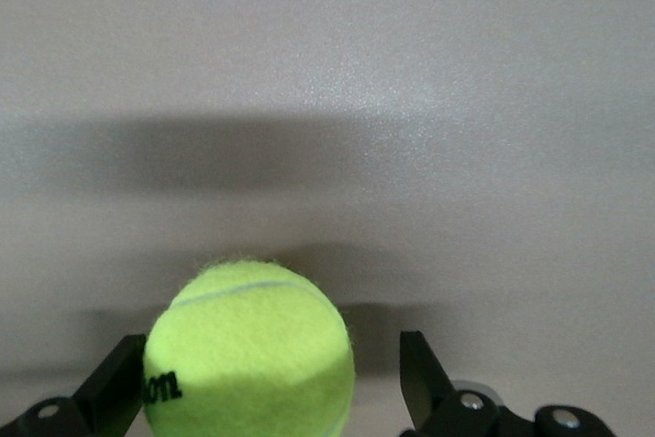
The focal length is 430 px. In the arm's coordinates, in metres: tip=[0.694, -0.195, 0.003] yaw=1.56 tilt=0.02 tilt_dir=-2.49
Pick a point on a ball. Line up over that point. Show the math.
Ball: pixel (251, 363)
Going straight down, the gripper lands at: (274, 343)
Error right in the picture ≈ -0.002 m
Error up in the picture ≈ 0.018 m (measured parallel to the ground, though from here the point appears below the landing spot)
Picture right, in the arm's axes = (cos(yaw), sin(yaw)) = (cos(1.56), sin(1.56)) = (0.011, 1.000)
Picture up, in the arm's axes = (-sin(yaw), cos(yaw)) = (-1.000, 0.011)
Move = error right × picture right + error up × picture up = -0.002 × (0.011, 1.000) + 0.018 × (-1.000, 0.011) = (-0.018, -0.002) m
New position = tip + move = (0.694, -0.195) + (-0.018, -0.002) = (0.676, -0.197) m
Length of the move = √((-0.018)² + (-0.002)²) = 0.018 m
Already lined up (within 0.02 m)? 0.018 < 0.02, so yes
